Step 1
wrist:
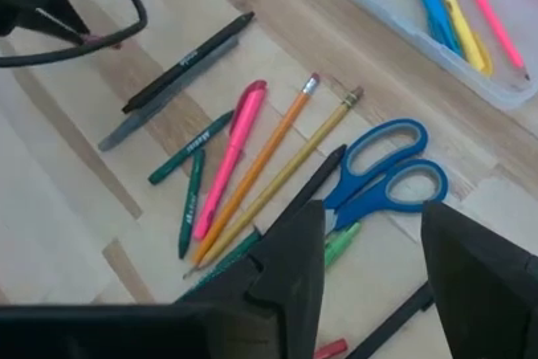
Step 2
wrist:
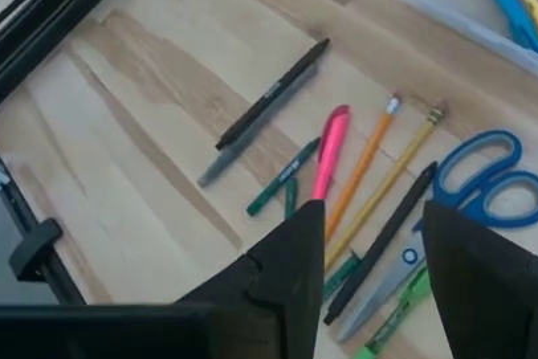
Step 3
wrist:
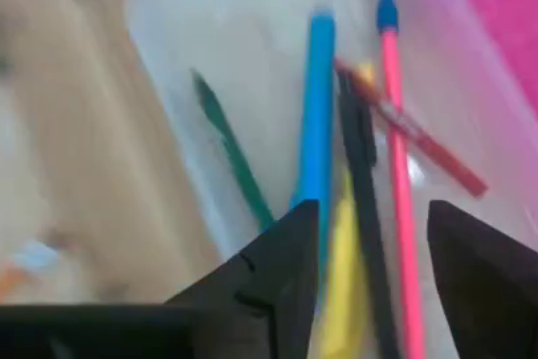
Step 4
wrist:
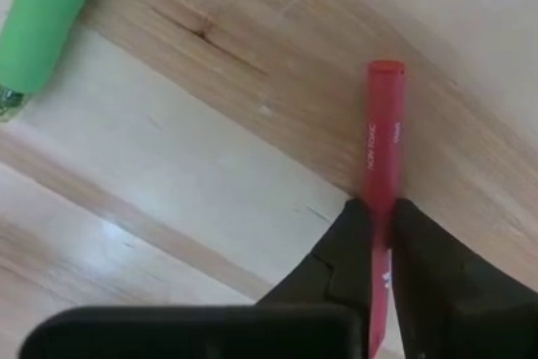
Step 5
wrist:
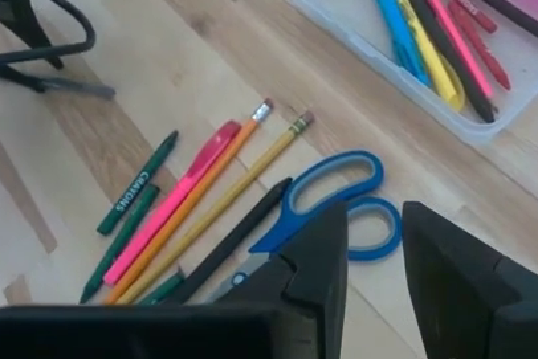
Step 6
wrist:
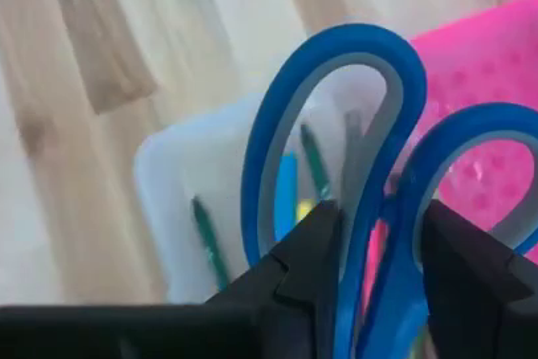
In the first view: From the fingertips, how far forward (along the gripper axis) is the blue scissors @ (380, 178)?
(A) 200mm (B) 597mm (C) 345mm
A
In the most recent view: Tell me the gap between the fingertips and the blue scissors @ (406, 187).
17mm
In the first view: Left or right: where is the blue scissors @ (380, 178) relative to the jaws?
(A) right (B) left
A
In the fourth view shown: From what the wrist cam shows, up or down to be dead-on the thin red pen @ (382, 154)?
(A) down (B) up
B
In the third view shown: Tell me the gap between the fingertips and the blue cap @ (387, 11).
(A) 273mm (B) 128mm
B
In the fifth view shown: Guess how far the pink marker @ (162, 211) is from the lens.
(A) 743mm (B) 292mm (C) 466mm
B
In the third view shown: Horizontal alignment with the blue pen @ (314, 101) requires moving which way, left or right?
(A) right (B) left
B
